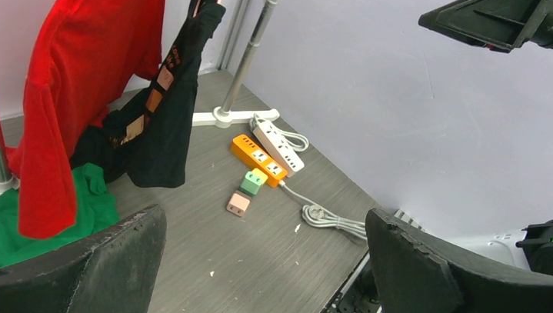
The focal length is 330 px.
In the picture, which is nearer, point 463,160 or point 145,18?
point 145,18

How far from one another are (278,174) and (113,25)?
47.5 cm

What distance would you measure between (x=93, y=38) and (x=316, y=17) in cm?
61.9

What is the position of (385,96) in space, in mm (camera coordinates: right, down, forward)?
(277, -151, 855)

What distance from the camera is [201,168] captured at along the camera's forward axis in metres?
0.77

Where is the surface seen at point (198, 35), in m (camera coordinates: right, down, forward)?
(-0.101, -0.155, 0.432)

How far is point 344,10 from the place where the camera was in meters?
0.84

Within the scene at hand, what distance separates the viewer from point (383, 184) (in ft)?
3.09

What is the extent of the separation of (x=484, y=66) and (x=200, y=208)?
66.7cm

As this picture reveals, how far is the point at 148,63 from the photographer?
719 millimetres

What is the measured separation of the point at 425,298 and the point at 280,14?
96.1cm

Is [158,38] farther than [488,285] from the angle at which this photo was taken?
Yes

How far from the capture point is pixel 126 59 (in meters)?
0.64

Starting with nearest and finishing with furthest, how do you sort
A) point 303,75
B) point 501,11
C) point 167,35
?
point 501,11
point 167,35
point 303,75

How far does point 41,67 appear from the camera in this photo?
31.1 cm

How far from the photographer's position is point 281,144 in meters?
0.87

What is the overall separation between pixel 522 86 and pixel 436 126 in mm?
183

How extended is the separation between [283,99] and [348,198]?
0.36 meters

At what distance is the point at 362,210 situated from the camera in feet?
2.91

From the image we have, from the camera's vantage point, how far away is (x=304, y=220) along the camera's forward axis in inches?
30.71

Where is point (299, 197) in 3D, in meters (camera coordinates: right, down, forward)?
(0.056, 0.101, 0.816)

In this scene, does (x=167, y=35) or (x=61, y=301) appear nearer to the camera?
(x=61, y=301)

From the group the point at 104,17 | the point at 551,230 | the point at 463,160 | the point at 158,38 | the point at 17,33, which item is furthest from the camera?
the point at 463,160
